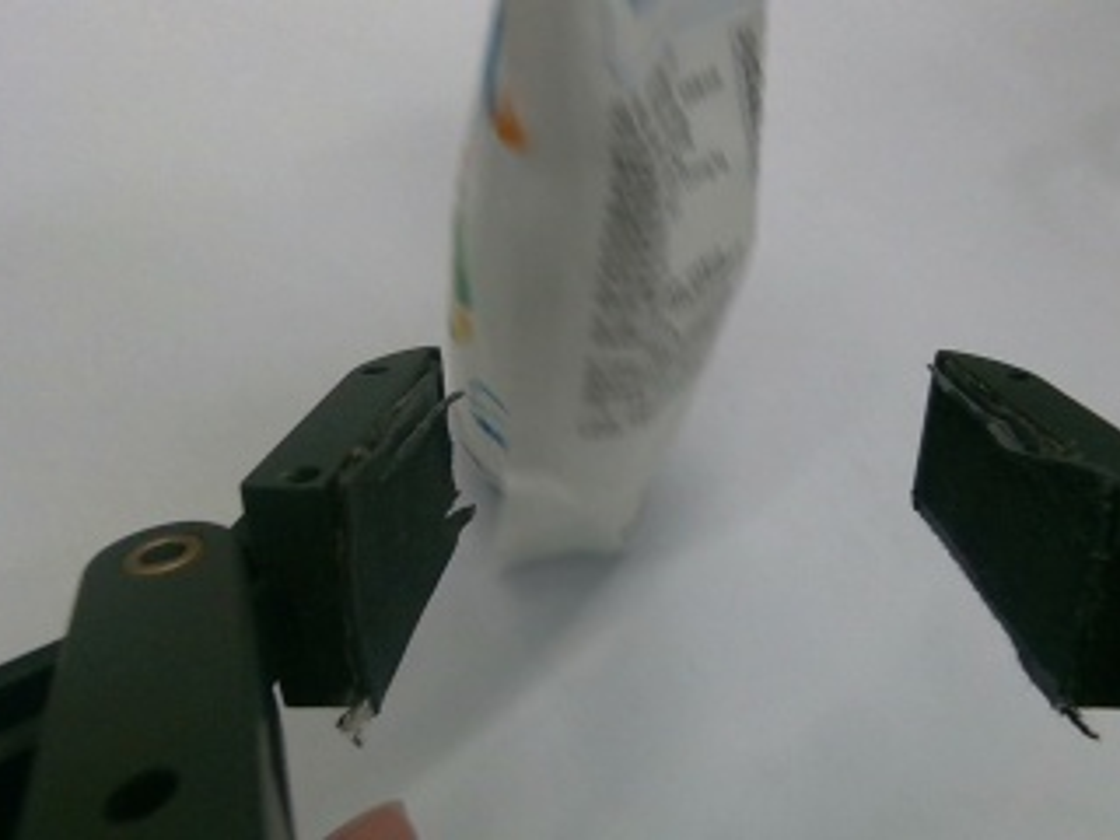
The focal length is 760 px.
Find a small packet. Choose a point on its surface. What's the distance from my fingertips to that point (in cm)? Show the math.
Where the fingertips would meet: at (670, 387), depth ≈ 10.8 cm
Small packet: at (614, 145), depth ≈ 10.8 cm
Forward = object depth - fingertip depth = 10.8 - 10.8 = 0.0 cm
Right of the fingertips ≈ -0.8 cm
Down from the fingertips ≈ -3.5 cm
Total distance = √(forward² + right² + down²) = √(0.0² + (-0.8)² + (-3.5)²) = 3.6 cm
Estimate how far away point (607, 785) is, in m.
0.156
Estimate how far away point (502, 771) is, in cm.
15.4
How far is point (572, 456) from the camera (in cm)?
14.8
